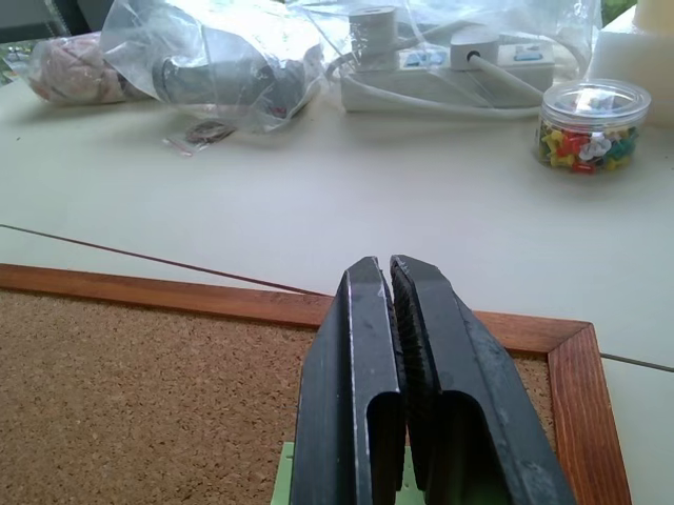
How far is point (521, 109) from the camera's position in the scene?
0.343 metres

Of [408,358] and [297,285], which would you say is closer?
[408,358]

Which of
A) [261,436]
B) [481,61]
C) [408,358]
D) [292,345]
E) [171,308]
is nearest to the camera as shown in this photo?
[408,358]

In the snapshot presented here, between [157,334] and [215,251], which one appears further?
[215,251]

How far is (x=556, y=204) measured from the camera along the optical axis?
0.258 meters

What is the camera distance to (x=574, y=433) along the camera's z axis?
13.6cm

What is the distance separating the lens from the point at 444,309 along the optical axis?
0.073m

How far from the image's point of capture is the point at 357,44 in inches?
13.45

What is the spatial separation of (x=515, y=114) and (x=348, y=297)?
1.086 feet

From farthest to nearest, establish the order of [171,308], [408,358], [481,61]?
[481,61] → [171,308] → [408,358]

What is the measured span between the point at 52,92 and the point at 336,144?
37.0 centimetres

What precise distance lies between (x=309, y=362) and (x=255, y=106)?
1.130 ft

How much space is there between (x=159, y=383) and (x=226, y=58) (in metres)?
0.283

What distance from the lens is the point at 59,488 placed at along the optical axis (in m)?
0.148

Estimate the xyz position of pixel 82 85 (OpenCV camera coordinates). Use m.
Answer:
(-0.285, -0.191, 0.469)

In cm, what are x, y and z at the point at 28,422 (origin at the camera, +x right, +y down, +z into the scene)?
(-12.7, 7.2, 17.1)

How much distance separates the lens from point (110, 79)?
468 millimetres

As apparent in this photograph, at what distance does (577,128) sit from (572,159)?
20mm

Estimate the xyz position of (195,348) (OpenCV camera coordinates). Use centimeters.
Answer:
(-6.2, 4.4, 18.9)

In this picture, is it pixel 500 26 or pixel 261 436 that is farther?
pixel 500 26

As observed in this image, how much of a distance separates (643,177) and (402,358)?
0.285m

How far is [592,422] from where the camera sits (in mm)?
137

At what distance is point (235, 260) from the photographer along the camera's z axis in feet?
0.820
